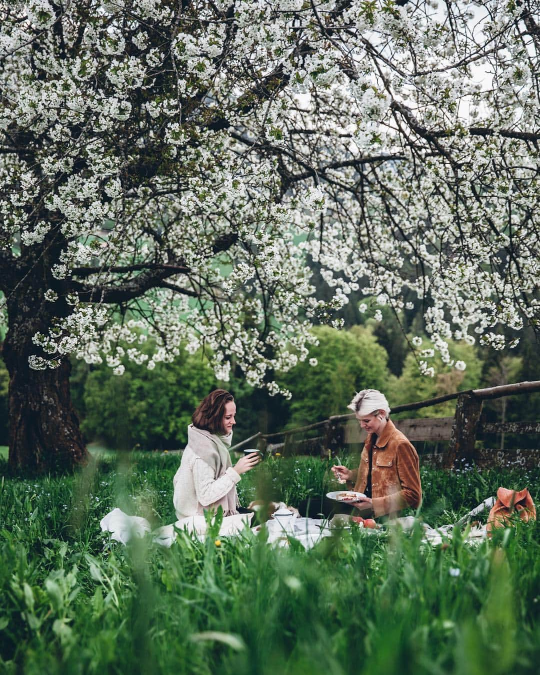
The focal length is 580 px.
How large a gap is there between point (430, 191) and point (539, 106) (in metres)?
2.64

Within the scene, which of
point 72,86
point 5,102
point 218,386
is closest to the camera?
point 72,86

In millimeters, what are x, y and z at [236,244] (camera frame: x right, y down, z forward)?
(-530, -1475, 9211)

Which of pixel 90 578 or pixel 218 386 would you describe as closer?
pixel 90 578

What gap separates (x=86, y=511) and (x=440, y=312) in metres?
5.81

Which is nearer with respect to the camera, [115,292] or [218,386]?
[115,292]

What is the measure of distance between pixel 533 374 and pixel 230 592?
39.6 m

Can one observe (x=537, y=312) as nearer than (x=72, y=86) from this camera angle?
No

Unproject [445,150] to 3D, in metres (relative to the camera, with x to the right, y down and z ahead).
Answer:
(1.75, -1.86, 5.77)

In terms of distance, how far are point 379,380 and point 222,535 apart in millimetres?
50379

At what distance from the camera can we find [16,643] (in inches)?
85.5

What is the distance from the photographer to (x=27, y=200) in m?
5.81

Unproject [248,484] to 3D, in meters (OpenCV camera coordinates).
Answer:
(-0.23, 1.60, 6.29)

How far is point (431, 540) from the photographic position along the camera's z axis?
3072 mm

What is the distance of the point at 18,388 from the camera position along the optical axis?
26.2ft

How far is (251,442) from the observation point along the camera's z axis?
1384cm

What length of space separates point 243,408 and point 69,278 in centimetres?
4305

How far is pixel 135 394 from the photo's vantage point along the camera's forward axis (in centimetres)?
4266

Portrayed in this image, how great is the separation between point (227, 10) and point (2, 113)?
7.95 feet

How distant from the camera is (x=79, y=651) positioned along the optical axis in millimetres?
1844

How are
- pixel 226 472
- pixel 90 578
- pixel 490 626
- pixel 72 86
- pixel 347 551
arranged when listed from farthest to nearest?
pixel 72 86, pixel 226 472, pixel 90 578, pixel 347 551, pixel 490 626

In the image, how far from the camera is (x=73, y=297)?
6.52m

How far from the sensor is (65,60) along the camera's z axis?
5480 millimetres
